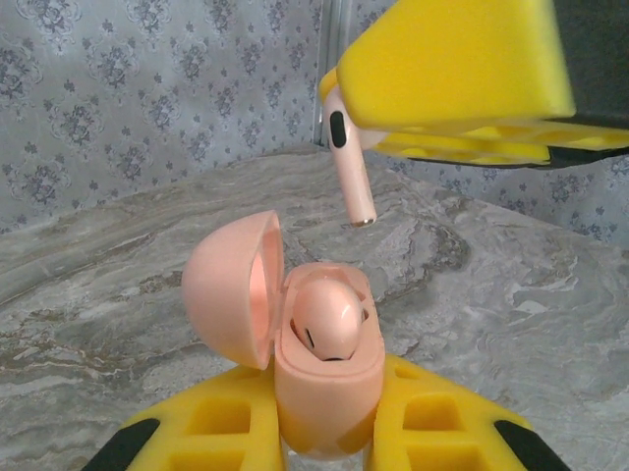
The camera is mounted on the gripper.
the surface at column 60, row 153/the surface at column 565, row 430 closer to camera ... the surface at column 565, row 430
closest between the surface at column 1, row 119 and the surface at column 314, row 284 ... the surface at column 314, row 284
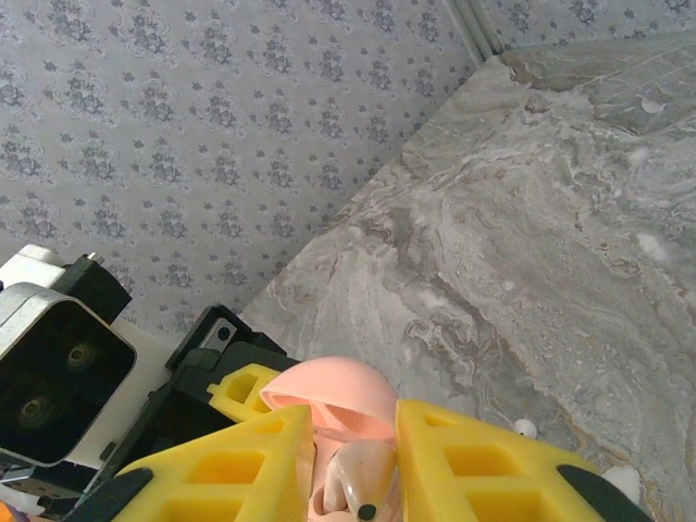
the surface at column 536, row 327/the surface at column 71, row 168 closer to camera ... the surface at column 536, row 327
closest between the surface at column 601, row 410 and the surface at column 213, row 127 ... the surface at column 601, row 410
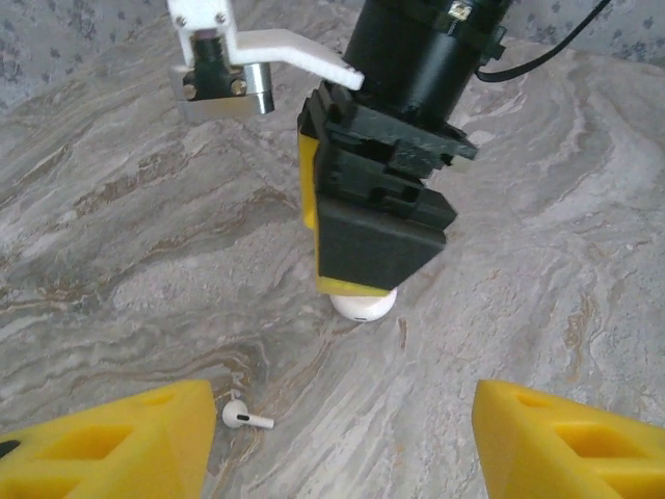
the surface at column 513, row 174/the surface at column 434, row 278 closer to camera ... the surface at column 434, row 278
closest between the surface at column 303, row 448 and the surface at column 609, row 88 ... the surface at column 303, row 448
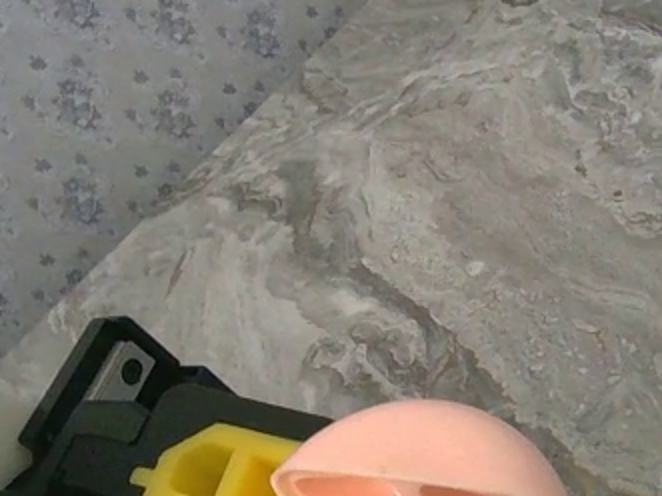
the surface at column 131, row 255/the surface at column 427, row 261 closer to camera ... the surface at column 427, row 261
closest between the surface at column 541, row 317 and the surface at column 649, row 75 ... the surface at column 541, row 317
